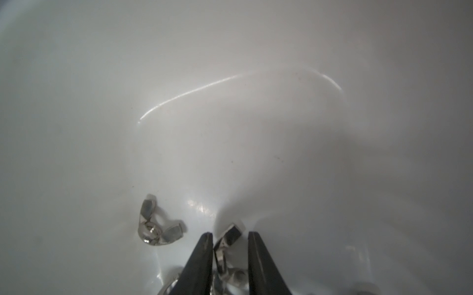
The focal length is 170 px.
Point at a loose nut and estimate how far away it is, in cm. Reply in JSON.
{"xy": [156, 227], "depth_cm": 11.3}
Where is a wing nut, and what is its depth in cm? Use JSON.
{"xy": [228, 243], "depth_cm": 9.6}
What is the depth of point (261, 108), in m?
0.094
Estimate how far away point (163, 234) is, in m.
0.109
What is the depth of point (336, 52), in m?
0.083
